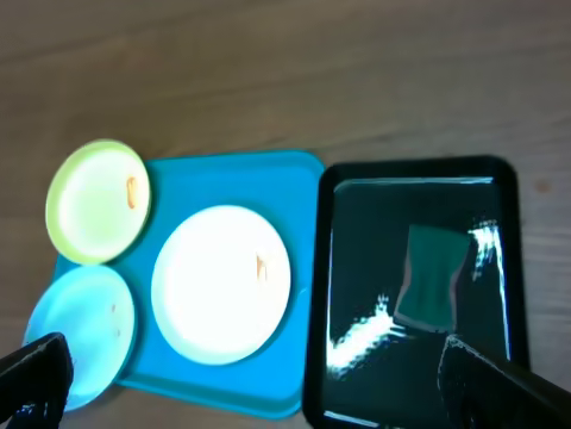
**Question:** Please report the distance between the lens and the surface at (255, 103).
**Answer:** Its depth is about 54.8 cm.

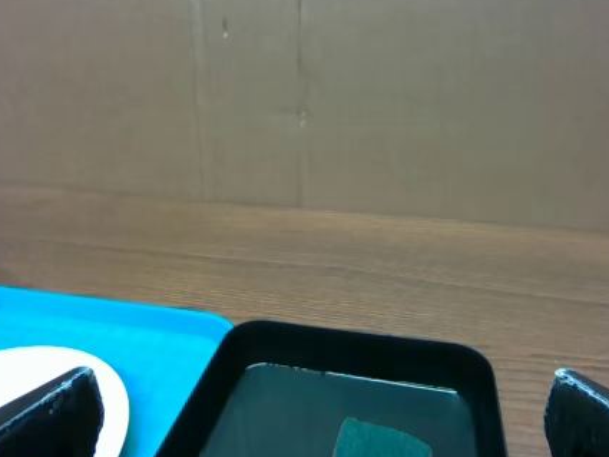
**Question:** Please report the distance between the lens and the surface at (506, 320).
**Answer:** Its depth is about 41.7 cm.

